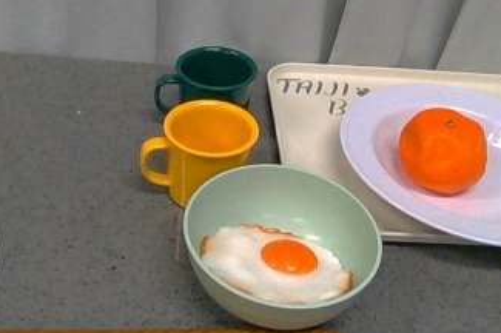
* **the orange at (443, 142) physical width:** 7.0 centimetres
